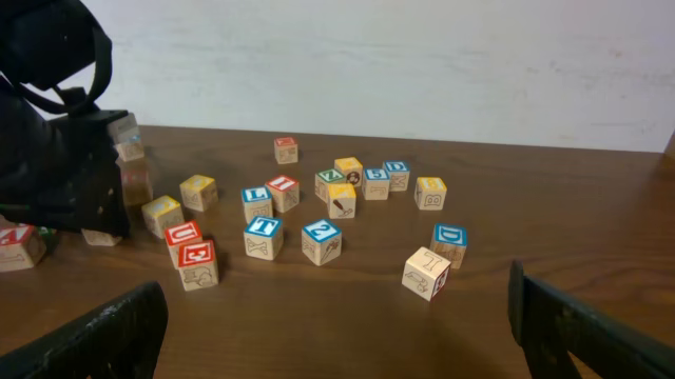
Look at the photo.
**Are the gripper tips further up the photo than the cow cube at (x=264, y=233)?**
no

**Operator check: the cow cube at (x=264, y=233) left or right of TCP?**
left

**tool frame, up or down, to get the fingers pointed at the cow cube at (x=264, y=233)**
down

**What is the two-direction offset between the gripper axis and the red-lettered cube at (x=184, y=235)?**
left: 5.7 in, down: 4.1 in

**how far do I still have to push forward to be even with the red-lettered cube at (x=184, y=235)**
roughly 8.0 in

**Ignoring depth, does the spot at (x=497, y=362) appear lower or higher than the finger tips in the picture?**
lower

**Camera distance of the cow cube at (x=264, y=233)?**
roughly 13.0 in

